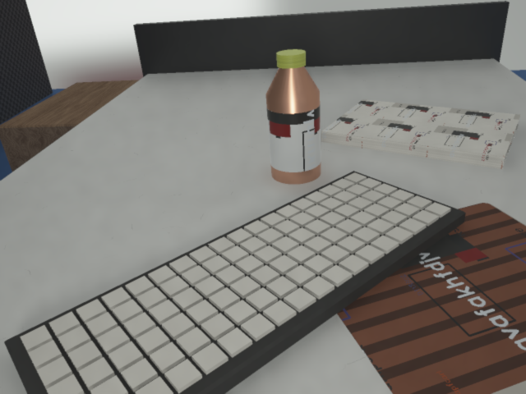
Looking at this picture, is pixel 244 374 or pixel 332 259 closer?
pixel 244 374

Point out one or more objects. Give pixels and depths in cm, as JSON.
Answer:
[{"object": "keyboard", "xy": [233, 295], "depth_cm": 33.0}]

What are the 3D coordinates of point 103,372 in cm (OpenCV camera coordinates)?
(-9.6, 10.5, 27.7)

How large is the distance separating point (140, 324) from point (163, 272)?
0.06 metres

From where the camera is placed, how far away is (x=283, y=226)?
40.7 centimetres

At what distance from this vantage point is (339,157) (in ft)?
1.88

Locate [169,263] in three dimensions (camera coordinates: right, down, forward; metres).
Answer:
(-0.076, 0.054, 0.376)

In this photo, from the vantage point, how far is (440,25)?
0.93 meters

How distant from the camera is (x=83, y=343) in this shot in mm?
301

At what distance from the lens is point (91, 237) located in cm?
44.7

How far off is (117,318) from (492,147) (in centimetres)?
44.2

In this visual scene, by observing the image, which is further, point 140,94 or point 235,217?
point 140,94

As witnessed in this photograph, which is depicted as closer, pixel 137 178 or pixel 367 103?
pixel 137 178

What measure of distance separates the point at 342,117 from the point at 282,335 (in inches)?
16.62

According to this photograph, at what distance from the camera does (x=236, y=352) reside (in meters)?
0.28

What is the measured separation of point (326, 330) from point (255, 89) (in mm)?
629

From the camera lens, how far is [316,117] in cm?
49.1

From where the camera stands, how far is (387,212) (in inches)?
16.49
